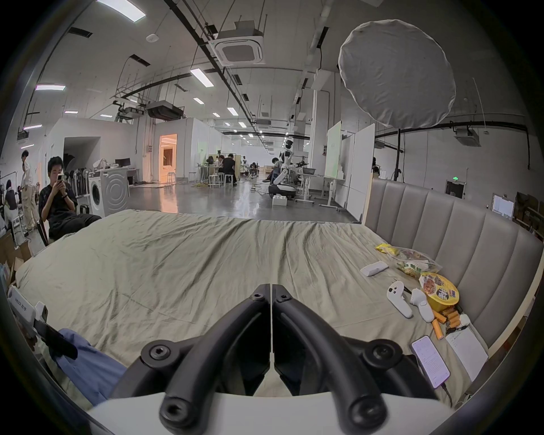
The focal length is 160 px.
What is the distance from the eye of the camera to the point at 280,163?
433.6cm

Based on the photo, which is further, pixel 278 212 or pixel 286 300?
pixel 278 212

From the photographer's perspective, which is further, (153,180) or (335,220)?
(153,180)

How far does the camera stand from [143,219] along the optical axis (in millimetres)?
845

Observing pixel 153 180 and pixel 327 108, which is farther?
pixel 153 180

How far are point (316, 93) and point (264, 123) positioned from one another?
9.354ft

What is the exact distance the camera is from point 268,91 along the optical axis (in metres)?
5.851

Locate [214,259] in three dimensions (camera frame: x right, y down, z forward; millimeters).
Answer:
(-211, 154, 553)

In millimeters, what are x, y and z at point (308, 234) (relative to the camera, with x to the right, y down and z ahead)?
(194, 89, 854)

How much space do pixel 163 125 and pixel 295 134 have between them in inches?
245.10

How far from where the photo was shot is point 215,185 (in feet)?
18.025

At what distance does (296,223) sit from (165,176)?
24.881 feet

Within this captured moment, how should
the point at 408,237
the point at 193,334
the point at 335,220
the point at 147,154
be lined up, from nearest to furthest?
the point at 193,334, the point at 408,237, the point at 335,220, the point at 147,154

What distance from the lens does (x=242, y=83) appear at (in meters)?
5.429

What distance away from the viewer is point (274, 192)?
4.016m

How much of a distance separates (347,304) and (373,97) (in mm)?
1245

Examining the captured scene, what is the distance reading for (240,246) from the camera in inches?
26.31

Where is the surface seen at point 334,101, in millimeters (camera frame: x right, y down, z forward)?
(2382, -4479, 4828)

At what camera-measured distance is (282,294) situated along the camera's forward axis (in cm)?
9.1

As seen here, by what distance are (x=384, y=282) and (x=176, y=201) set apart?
4.161m

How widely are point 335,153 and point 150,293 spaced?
13.699 feet

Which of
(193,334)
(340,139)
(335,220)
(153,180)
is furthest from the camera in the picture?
(153,180)

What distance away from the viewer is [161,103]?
166.53 inches
